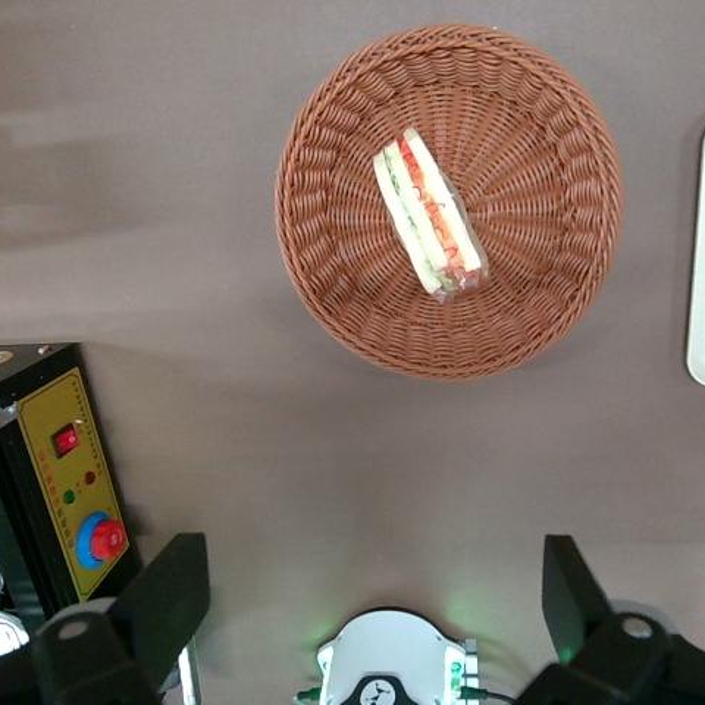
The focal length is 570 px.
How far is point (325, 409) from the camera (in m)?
0.615
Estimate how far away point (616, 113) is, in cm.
49.7
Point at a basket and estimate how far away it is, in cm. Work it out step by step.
Location: (508, 124)
Opposite edges: (276, 201), (620, 201)
Size in the image = 620 - 276 = 344 px
Physical size ≈ 28.9 cm
Distance from the camera = focal length * physical size / size in the image = 570 * 28.9 / 344 = 47.9 cm
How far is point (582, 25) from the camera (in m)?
0.475
